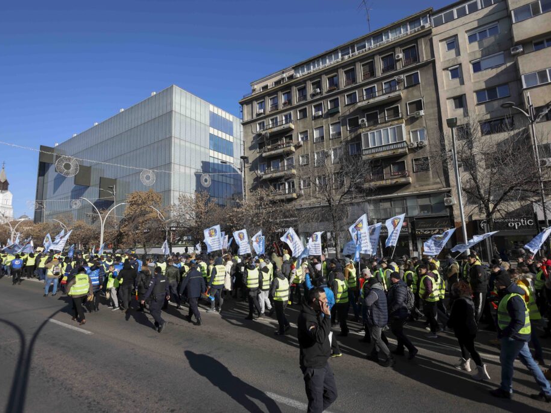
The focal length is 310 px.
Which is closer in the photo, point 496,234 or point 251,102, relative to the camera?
point 496,234

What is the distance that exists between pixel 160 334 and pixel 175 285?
3.56 m

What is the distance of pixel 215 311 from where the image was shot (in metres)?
10.7

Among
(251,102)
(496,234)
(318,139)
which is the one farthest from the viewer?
(251,102)

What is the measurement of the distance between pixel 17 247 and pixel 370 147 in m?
33.0

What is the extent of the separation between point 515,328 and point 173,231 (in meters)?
37.9

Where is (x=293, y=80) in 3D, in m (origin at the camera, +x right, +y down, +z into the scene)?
(2.26, -15.77, 38.75)

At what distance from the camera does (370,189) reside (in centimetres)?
3045

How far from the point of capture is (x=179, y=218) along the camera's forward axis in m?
37.1

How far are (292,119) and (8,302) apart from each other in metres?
32.4

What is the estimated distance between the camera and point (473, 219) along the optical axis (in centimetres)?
2635

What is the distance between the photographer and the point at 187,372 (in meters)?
5.64

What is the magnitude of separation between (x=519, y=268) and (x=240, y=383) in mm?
7335

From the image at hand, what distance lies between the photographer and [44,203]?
7425 cm

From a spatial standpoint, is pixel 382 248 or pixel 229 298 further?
pixel 382 248

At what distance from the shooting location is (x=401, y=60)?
31399mm

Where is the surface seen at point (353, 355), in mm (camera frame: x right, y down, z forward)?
(1642, 3130, 6550)

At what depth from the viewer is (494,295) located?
7612mm

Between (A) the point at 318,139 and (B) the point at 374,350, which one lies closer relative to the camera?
(B) the point at 374,350

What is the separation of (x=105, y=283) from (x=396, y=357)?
11836 millimetres

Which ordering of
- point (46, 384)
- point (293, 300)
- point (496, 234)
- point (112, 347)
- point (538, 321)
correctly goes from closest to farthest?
point (46, 384)
point (112, 347)
point (538, 321)
point (293, 300)
point (496, 234)

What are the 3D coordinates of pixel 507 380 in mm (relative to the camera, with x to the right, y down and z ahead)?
(3456, 2597, 4645)

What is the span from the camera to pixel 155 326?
8.72m
